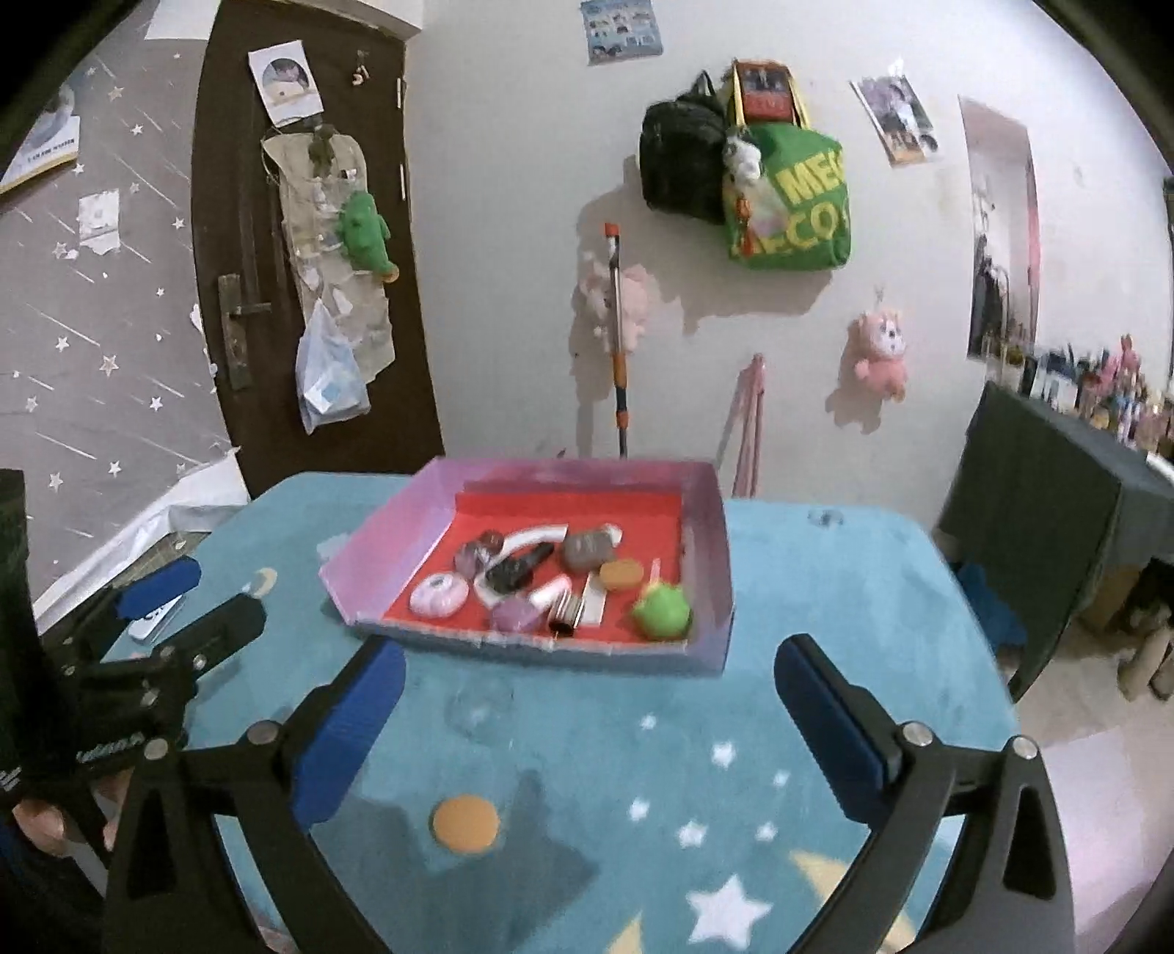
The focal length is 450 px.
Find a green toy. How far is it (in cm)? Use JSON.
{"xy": [662, 613], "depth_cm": 31.9}
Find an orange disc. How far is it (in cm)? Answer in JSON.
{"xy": [464, 824], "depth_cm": 19.6}
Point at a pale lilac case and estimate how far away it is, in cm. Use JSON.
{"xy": [439, 593], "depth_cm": 35.4}
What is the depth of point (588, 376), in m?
1.33
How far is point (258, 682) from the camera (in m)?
0.29
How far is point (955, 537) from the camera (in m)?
1.15
